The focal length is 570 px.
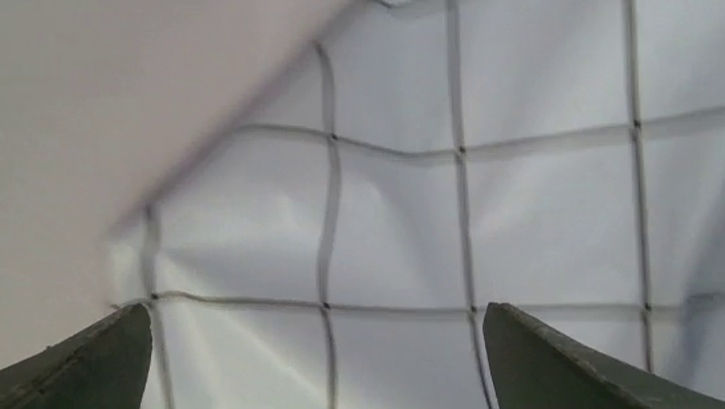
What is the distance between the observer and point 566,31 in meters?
0.274

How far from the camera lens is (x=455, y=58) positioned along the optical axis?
11.64 inches

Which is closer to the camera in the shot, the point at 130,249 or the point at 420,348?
the point at 130,249

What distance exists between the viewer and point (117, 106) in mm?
201

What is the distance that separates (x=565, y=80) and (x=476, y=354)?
14.2 cm

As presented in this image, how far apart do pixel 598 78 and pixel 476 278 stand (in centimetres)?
10.9

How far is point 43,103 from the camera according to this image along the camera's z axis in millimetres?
175

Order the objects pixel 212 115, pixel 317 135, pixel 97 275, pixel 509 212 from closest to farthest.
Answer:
pixel 97 275
pixel 212 115
pixel 509 212
pixel 317 135

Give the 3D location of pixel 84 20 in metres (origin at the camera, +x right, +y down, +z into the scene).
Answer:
(-0.087, -0.058, 0.177)

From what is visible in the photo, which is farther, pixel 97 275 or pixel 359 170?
pixel 359 170

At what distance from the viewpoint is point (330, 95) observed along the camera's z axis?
31.5 centimetres

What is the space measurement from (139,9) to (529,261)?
20.5 centimetres

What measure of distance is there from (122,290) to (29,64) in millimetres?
106

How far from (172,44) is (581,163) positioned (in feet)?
0.611

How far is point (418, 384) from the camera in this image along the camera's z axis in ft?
1.023

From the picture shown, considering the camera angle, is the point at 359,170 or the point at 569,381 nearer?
the point at 569,381

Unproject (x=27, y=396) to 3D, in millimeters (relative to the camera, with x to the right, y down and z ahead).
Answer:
(-51, 29, 81)

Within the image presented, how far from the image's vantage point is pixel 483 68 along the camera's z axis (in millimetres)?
290

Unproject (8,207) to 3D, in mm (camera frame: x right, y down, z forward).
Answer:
(-115, 1, 176)

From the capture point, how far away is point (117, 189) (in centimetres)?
21.5

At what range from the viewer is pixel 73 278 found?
212mm

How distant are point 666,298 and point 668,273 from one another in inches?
0.45

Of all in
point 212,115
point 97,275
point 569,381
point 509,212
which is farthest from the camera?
point 509,212
